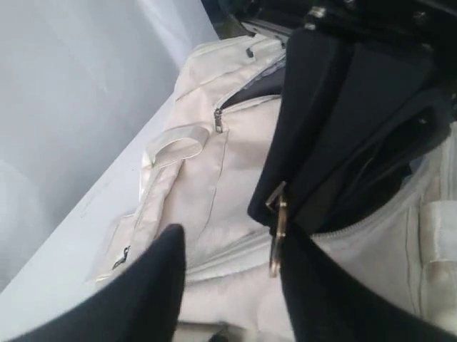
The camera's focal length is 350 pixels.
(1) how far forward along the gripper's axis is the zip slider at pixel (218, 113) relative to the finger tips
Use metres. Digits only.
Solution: 0.344
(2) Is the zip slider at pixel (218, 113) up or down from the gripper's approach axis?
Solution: down
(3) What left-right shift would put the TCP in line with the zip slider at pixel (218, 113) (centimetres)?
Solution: left by 1.4
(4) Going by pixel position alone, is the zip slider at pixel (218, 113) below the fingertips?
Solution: no
